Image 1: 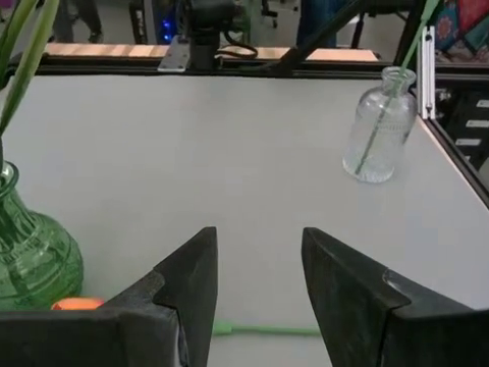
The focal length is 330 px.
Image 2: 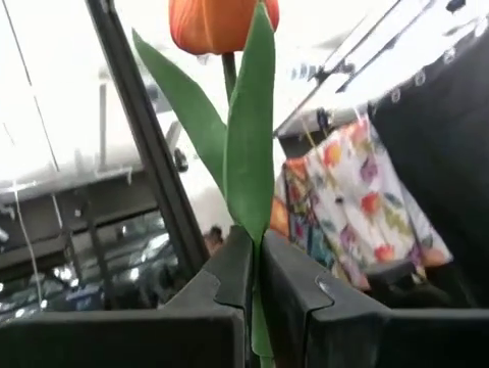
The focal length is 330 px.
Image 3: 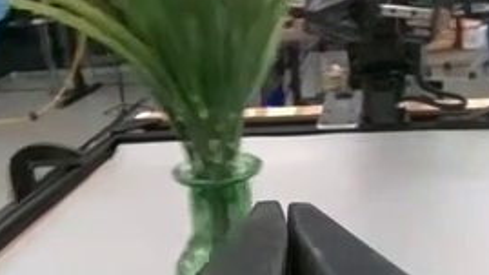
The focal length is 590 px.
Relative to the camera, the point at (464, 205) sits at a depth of 55.2 cm.
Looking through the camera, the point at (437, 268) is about 45.8 cm away.
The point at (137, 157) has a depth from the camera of 76.6 cm.
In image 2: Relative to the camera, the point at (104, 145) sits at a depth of 407.6 cm.
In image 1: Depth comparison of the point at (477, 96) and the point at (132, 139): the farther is the point at (477, 96).
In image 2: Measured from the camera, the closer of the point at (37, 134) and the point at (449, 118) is the point at (449, 118).
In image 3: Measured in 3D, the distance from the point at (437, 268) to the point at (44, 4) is 34.7 cm.
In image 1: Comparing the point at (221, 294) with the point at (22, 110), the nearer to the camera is the point at (221, 294).
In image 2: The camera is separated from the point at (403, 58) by 326.3 cm.
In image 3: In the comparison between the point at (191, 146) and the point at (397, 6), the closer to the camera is the point at (191, 146).
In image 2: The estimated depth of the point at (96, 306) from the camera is 276.8 cm.
